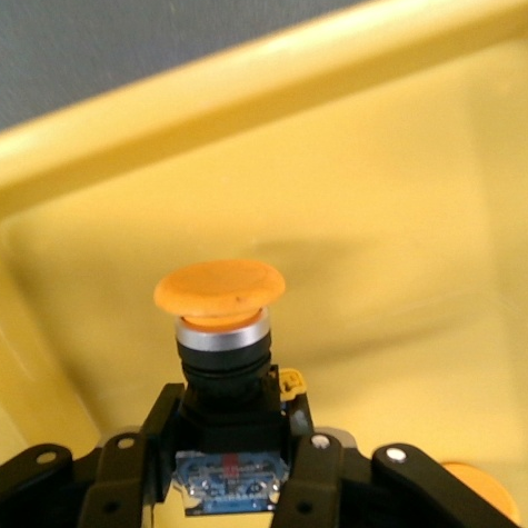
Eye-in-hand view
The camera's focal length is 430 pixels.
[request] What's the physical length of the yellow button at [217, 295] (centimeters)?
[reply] Approximately 3.8 cm
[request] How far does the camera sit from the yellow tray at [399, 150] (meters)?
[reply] Approximately 0.164 m
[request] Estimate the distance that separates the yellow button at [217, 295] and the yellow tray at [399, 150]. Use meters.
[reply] Approximately 0.095 m
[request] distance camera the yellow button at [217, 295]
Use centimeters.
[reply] Approximately 12.1 cm
